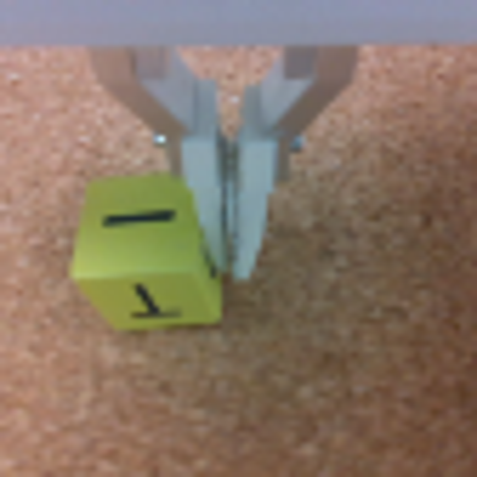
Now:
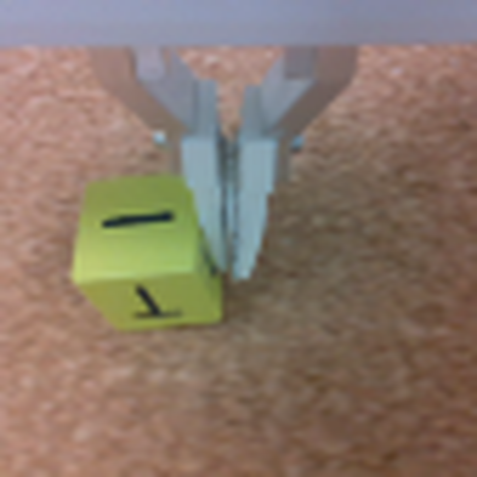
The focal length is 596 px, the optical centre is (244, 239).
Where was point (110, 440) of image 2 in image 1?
out of view
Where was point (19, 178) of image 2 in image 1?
out of view
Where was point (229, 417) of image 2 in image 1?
out of view
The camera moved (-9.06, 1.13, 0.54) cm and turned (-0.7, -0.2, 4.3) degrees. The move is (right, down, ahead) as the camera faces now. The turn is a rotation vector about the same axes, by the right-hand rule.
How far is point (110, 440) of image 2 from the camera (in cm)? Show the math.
Same point in image 1: out of view, so can't triangulate
Depth ≈ 16.9 cm
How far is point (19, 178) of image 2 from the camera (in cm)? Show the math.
Same point in image 1: out of view, so can't triangulate
Depth ≈ 22.3 cm
